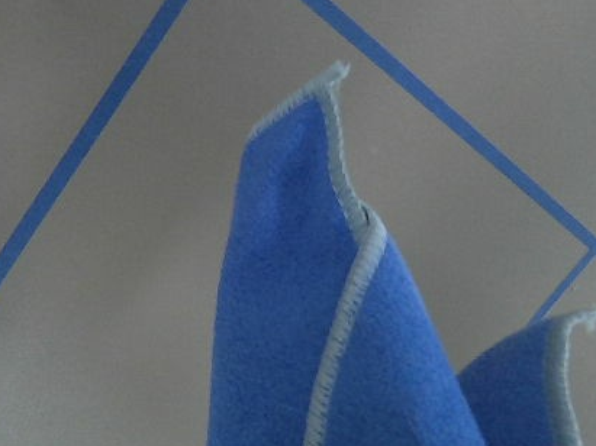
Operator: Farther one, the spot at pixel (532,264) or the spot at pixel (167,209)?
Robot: The spot at pixel (532,264).
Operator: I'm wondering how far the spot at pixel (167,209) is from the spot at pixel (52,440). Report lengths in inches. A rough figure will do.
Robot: About 7 in.
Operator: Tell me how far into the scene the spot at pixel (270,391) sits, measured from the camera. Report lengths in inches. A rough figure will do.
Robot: About 7 in.
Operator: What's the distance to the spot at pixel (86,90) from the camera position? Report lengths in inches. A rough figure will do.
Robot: About 14 in.
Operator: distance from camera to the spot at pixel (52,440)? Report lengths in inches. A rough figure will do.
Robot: About 17 in.
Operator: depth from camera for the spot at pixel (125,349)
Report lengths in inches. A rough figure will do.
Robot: About 17 in.
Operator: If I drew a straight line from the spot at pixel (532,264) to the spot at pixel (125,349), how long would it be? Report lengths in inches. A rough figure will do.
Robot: About 13 in.
